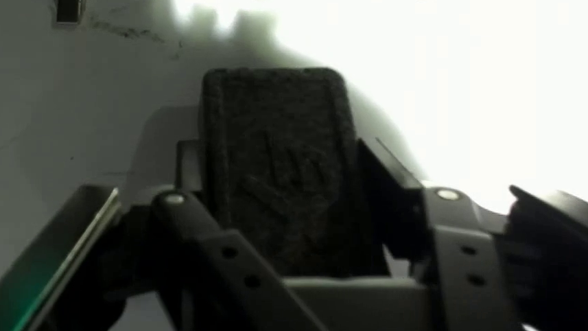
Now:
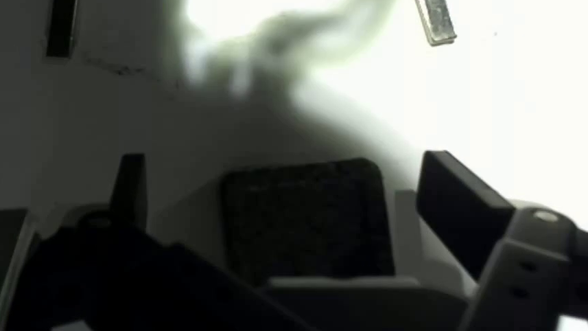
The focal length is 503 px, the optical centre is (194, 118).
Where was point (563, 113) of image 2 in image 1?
[538, 56]
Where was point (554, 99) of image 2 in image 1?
[529, 44]
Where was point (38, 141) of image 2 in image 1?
[53, 100]
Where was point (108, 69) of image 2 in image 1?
[115, 31]
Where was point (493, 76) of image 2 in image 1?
[473, 25]
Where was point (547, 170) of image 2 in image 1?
[523, 109]
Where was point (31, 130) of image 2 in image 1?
[46, 90]
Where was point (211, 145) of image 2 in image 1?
hidden
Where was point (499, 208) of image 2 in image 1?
on the gripper
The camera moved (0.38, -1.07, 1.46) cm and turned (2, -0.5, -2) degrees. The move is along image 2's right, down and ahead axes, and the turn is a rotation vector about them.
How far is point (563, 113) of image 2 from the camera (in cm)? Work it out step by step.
Match in image 1: (538, 56)
Lens distortion: small
Without the rotation = (538, 56) rotated by (-2, 0.5, 2) degrees = (545, 86)
Parallax in y = 86 - 113 = -27 px
Pixels from centre = 86 - 118 = -32 px
Depth = (focal length · move down - pixels from centre · move ahead) / parallax = (503 · (-1.07) - (-32) · 1.46) / (-27) = (-538.21 - (-46.72)) / (-27) = -491.49 / (-27) = 18.2 cm
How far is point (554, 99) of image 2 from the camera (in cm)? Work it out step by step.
Match in image 1: (529, 44)
Lens distortion: small
Without the rotation = (529, 44) rotated by (-2, 0.5, 2) degrees = (536, 73)
Parallax in y = 73 - 99 = -26 px
Pixels from centre = 73 - 118 = -45 px
Depth = (focal length · move down - pixels from centre · move ahead) / parallax = (503 · (-1.07) - (-45) · 1.46) / (-26) = (-538.21 - (-65.7)) / (-26) = -472.51 / (-26) = 18.2 cm
